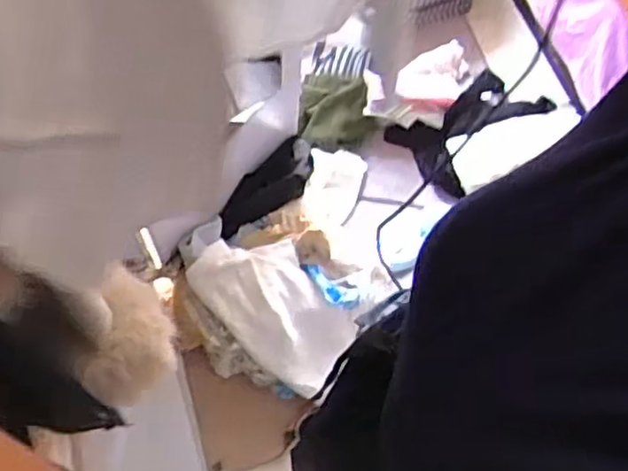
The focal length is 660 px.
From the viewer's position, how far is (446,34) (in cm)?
201.3

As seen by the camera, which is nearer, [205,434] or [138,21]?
[138,21]

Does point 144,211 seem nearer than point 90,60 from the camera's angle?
No

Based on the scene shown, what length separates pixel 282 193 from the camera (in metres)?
1.492

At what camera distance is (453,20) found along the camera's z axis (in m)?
1.978

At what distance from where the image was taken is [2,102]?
39.3 cm

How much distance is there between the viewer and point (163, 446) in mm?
1362

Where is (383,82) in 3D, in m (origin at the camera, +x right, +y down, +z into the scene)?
(0.183, -0.405, 1.754)

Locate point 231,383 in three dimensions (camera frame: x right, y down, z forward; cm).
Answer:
(-18.4, 33.1, 147.6)

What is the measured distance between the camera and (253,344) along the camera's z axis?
1385mm

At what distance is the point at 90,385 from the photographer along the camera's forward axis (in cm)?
62.8

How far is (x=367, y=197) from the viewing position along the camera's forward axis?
1.684 m

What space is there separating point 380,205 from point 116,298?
109.4 cm

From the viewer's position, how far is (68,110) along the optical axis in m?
0.428

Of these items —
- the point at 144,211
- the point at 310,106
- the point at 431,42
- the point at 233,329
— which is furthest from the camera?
the point at 431,42

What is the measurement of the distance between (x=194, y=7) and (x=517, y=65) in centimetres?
197.8

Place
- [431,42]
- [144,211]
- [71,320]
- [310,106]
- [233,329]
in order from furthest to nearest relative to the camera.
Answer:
1. [431,42]
2. [310,106]
3. [233,329]
4. [71,320]
5. [144,211]

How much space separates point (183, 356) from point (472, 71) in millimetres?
1108

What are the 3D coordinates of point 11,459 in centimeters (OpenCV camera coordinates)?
(-12.0, 8.9, 26.1)

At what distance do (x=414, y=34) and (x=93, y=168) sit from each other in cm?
164.5

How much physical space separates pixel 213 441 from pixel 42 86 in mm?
1131

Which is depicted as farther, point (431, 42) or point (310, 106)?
point (431, 42)

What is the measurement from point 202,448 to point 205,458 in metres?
0.021
